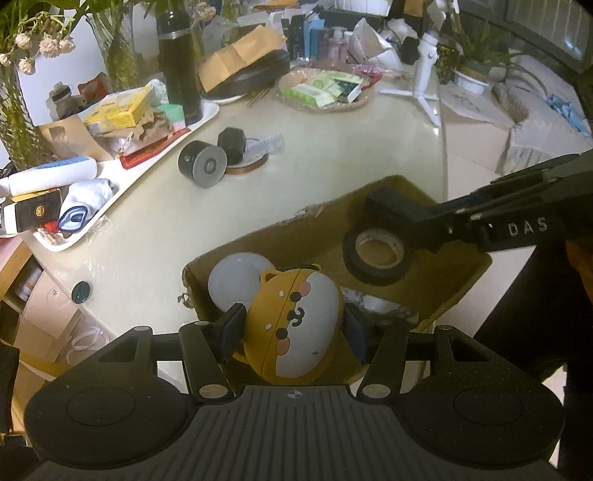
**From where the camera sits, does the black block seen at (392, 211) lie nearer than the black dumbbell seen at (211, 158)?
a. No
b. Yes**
b

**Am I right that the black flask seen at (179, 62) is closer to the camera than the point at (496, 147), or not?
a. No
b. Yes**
b

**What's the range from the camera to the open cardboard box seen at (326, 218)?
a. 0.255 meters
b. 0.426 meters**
a

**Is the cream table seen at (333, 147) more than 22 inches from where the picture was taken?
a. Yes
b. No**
b

